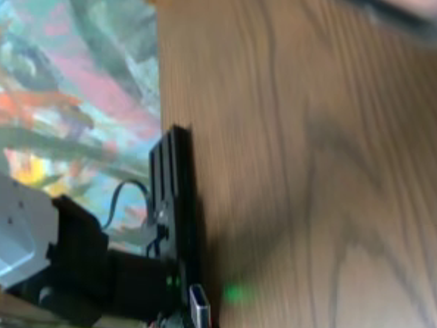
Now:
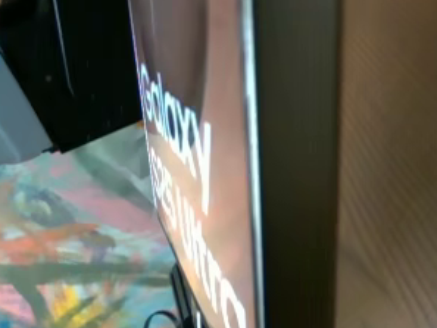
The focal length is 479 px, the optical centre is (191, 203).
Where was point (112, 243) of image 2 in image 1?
[91, 124]
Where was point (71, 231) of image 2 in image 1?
[52, 100]
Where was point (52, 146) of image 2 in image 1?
moved
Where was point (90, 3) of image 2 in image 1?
moved
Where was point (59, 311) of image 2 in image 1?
[22, 181]
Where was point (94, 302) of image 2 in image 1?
[59, 181]
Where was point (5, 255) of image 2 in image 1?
out of view
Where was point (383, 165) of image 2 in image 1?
[414, 61]
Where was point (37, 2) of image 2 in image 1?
moved
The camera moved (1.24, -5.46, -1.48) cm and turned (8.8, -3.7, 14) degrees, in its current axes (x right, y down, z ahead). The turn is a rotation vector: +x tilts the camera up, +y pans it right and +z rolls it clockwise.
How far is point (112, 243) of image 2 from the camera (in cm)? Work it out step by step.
Match in image 1: (91, 124)
Lens distortion: small
Without the rotation = (91, 124) rotated by (-8.8, 3.7, -14) degrees = (117, 220)
Parallax in y = 220 - 243 = -23 px
Pixels from centre = 220 - 203 = 17 px
Depth = (focal length · move down - pixels from centre · move ahead) / parallax = (479 · (-5.46) - 17 · (-1.48)) / (-23) = (-2615.34 - (-25.16)) / (-23) = -2590.18 / (-23) = 112.6 cm
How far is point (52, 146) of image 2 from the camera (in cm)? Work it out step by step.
Match in image 1: it moved, so can't triangulate
Depth ≈ 21.2 cm
